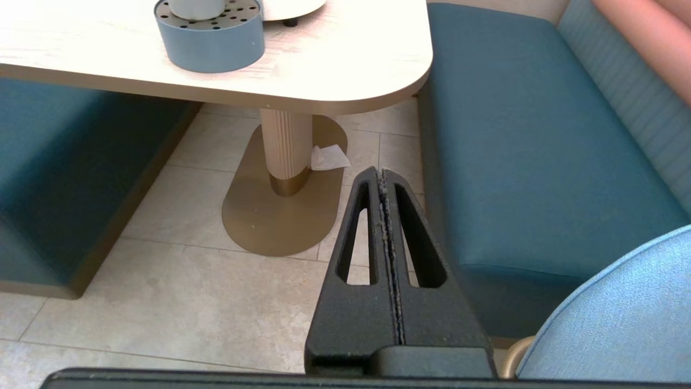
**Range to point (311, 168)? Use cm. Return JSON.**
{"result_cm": 124.1}

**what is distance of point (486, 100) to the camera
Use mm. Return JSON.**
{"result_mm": 913}

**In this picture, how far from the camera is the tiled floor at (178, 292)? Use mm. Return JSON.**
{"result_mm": 955}

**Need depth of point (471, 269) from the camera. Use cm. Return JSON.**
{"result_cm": 63.1}

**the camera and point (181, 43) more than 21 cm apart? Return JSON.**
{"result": true}

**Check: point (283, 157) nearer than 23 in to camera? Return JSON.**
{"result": false}

